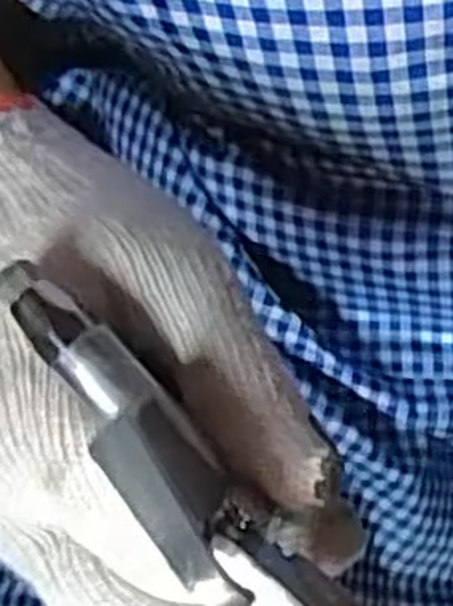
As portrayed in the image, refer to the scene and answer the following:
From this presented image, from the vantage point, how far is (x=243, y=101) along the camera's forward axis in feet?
0.949

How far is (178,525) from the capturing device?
174 mm

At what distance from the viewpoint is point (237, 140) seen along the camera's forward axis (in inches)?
16.65

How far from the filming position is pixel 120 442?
183mm

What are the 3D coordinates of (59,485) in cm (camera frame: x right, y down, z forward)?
(-3.3, 3.7, 20.8)

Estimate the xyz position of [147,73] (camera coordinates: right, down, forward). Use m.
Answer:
(-0.034, -0.099, 0.460)

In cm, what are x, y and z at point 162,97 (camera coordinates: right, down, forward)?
(-2.6, -8.7, 44.9)

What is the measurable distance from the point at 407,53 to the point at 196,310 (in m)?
0.086

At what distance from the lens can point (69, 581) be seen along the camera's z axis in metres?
0.213

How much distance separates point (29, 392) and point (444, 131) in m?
0.134

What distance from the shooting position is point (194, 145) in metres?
0.432

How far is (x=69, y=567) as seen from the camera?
0.213 meters

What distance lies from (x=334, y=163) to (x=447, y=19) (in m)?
0.173

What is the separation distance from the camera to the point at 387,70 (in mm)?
253

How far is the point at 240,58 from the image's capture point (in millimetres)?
266
